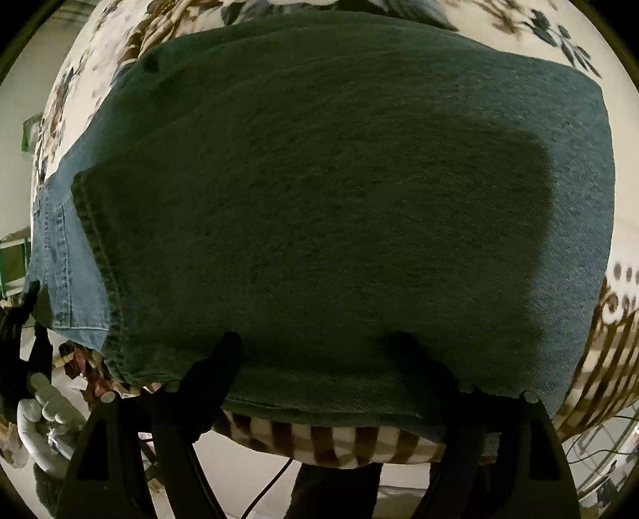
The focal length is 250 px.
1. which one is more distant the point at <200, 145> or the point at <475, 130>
the point at <200, 145>
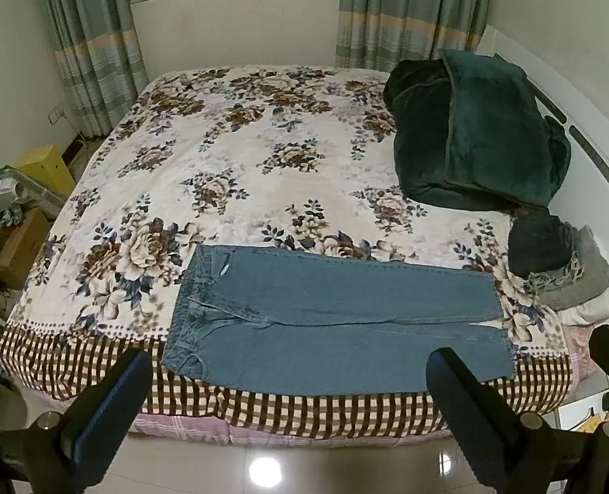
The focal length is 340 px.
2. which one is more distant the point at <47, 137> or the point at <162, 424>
the point at <47, 137>
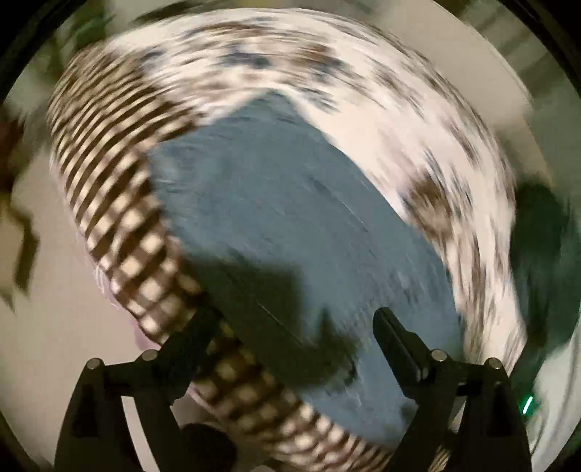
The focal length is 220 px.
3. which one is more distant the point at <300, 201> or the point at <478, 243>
the point at <478, 243>
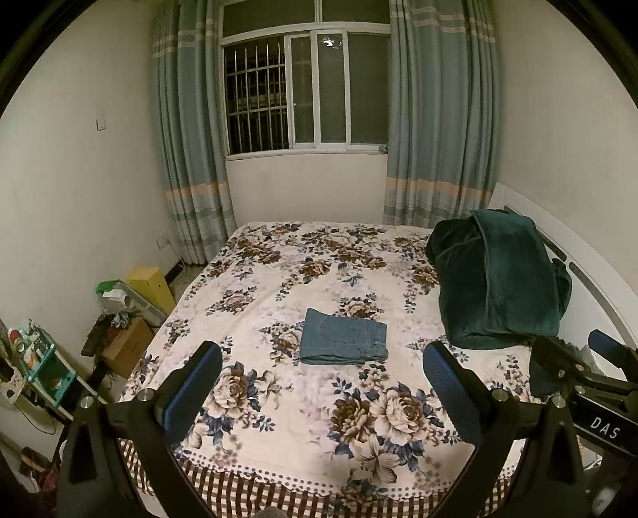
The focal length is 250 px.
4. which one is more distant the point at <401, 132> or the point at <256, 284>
the point at <401, 132>
